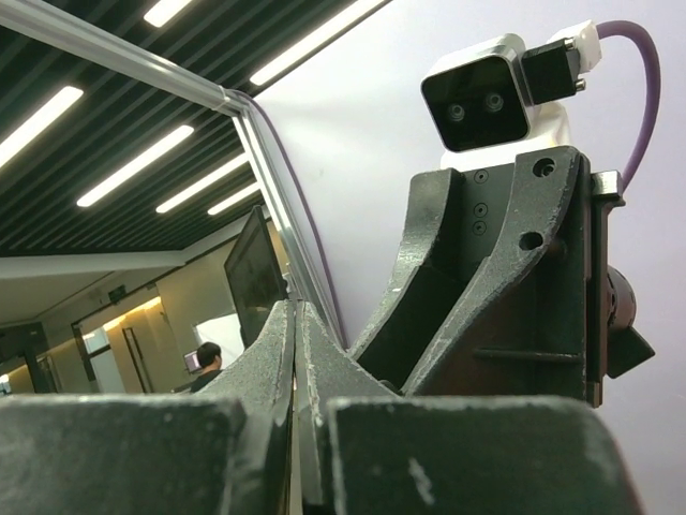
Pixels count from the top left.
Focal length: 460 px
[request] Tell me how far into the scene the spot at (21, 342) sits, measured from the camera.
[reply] 15.5 feet.
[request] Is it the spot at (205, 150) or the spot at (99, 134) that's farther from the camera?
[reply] The more distant is the spot at (205, 150).
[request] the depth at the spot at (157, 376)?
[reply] Its depth is about 16.1 feet.
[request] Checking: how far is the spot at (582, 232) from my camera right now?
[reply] About 0.6 feet from the camera.
